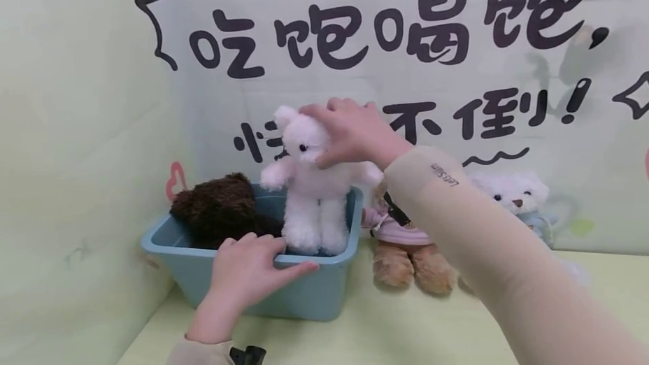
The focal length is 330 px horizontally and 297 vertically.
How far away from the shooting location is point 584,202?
629 millimetres

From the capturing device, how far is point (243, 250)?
428mm

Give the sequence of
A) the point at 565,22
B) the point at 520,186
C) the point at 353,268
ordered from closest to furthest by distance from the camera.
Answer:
the point at 565,22 < the point at 520,186 < the point at 353,268

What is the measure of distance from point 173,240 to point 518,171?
63.8 cm

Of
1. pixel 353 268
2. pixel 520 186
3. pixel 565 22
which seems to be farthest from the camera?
pixel 353 268

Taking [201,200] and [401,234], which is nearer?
[201,200]

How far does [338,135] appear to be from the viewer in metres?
0.443

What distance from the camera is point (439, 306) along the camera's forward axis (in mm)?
567

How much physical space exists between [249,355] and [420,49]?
0.550 metres

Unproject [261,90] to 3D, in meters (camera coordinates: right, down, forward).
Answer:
(-0.112, -0.180, 0.600)

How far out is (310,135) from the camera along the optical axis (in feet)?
1.549

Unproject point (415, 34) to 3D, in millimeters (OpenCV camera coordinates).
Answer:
(144, -258, 530)

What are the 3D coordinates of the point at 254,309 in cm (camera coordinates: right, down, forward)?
(-11.8, 23.8, 56.5)

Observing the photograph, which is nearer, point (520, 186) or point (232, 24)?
point (232, 24)

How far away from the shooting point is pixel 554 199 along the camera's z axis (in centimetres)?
64.3

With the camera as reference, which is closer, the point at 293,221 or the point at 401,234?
the point at 293,221

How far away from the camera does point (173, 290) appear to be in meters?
0.641

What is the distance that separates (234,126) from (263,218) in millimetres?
205

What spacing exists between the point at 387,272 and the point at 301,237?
0.169m

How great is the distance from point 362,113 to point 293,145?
0.114 m

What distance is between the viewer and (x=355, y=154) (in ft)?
1.431

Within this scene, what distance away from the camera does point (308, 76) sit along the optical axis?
58.9 centimetres

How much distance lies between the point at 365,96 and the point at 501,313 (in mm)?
452
